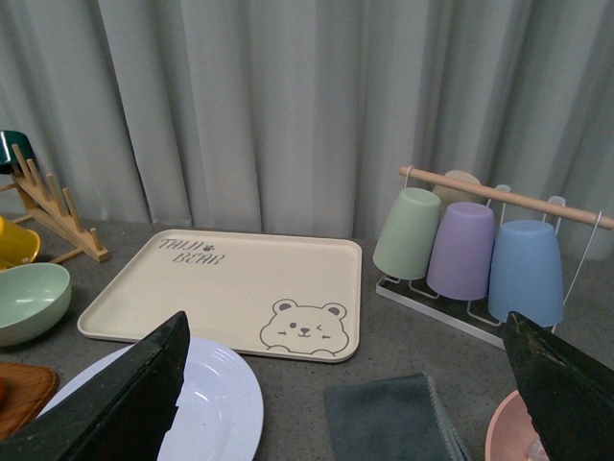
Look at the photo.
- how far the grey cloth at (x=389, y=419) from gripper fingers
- The grey cloth is 34.1 centimeters away.
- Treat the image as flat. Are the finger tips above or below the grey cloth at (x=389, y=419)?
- The finger tips appear above the grey cloth at (x=389, y=419) in the image.
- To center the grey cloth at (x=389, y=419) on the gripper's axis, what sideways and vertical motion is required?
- Go 7.6 centimeters to the right and 28.8 centimeters down.
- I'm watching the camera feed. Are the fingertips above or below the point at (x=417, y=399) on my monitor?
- In the picture, the fingertips are above the point at (x=417, y=399).
